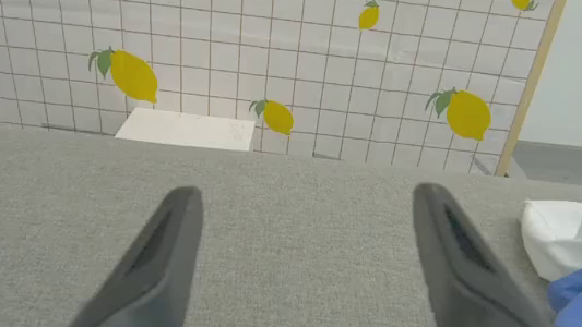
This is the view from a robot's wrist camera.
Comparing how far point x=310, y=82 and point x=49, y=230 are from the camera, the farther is point x=310, y=82.
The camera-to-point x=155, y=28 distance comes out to 88.7 cm.
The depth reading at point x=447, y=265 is 8.8 cm.
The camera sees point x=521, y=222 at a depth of 35.0 cm.
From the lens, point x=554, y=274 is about 31.4 cm away.
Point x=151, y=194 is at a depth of 37.1 cm.
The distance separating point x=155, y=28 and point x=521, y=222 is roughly 70.7 cm.
